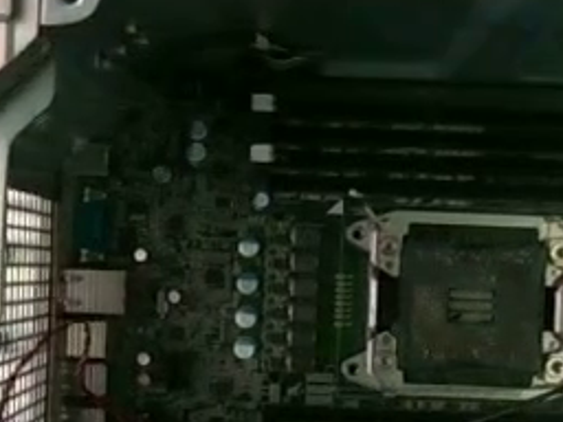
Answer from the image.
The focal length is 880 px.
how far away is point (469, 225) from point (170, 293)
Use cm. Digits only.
12.4
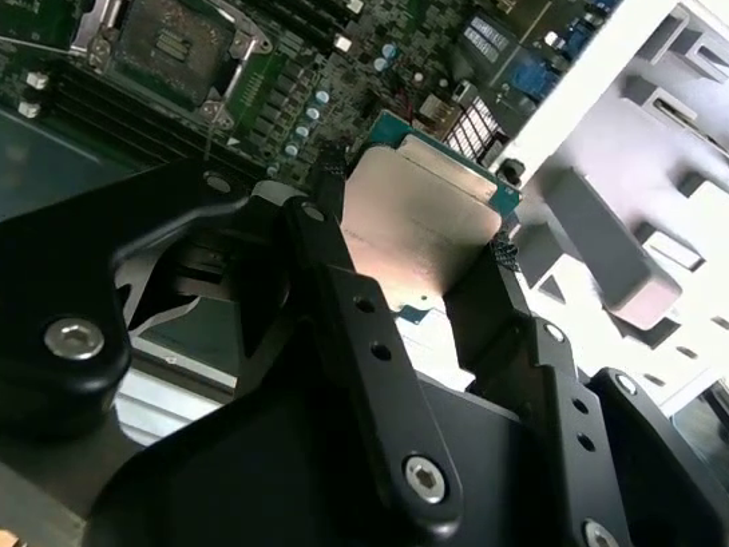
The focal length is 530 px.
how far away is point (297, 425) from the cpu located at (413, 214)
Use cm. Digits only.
8.4
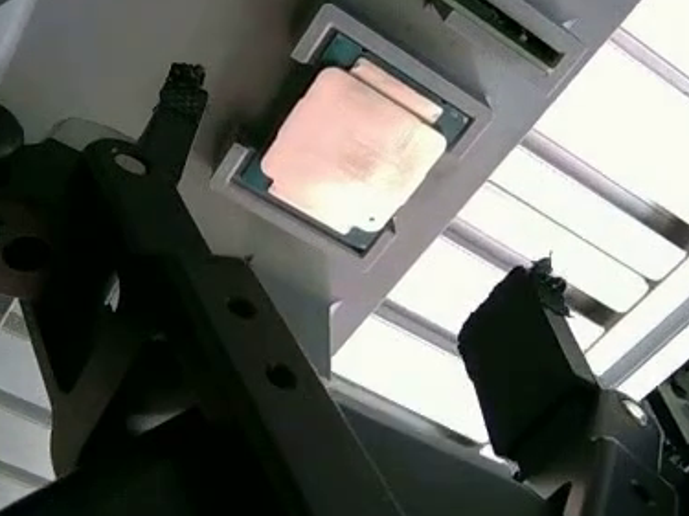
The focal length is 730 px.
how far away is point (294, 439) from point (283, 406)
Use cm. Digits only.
0.4
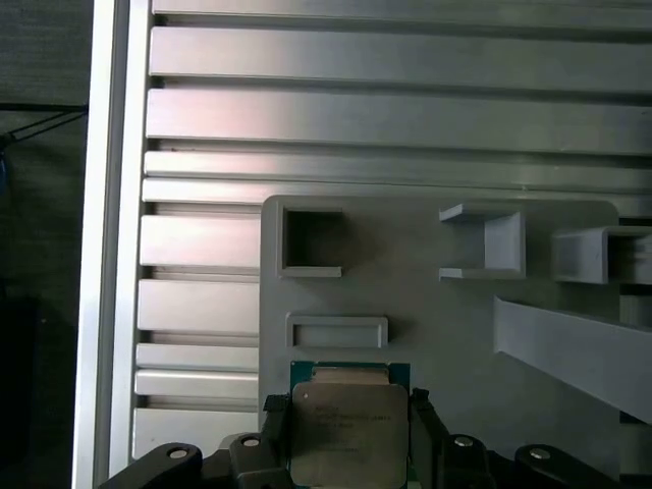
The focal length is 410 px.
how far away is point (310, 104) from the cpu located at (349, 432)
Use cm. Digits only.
19.1
